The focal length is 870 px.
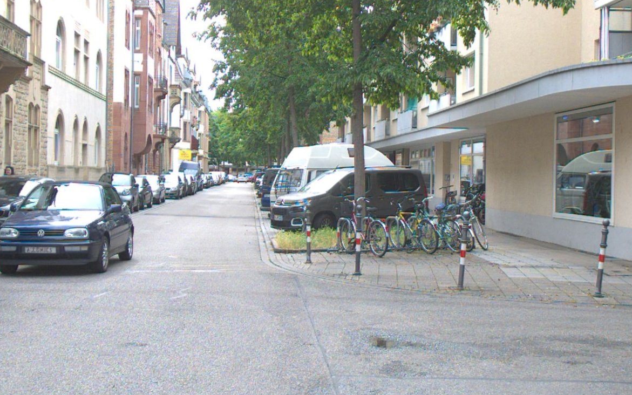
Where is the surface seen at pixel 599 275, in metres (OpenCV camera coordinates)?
(4.51, 1.18, 14.00)

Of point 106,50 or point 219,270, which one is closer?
point 219,270

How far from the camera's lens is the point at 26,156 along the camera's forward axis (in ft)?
99.5

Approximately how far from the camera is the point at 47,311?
9.28 meters

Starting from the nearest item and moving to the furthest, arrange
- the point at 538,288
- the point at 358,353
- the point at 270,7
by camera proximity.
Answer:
the point at 358,353 < the point at 538,288 < the point at 270,7

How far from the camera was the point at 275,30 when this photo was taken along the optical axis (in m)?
23.5

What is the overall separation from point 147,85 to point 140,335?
166 ft

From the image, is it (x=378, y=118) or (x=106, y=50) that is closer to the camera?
(x=106, y=50)

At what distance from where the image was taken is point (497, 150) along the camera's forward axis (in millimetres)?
25278

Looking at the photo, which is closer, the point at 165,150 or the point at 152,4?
the point at 152,4

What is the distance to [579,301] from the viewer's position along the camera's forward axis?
11338 millimetres

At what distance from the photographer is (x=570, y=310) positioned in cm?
1041

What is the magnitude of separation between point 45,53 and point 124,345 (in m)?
27.5

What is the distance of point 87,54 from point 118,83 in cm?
1123

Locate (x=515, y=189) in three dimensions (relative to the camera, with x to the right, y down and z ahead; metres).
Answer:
(5.38, -0.22, 23.69)

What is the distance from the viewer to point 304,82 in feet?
137

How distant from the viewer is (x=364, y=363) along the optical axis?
274 inches

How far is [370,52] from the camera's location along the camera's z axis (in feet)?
65.2

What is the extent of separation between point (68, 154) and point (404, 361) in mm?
32374

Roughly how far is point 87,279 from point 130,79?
4559 centimetres

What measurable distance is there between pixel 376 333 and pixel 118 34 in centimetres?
4732

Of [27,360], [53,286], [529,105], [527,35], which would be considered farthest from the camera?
[527,35]

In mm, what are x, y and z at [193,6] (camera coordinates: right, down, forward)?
(-2781, -4151, 19664)
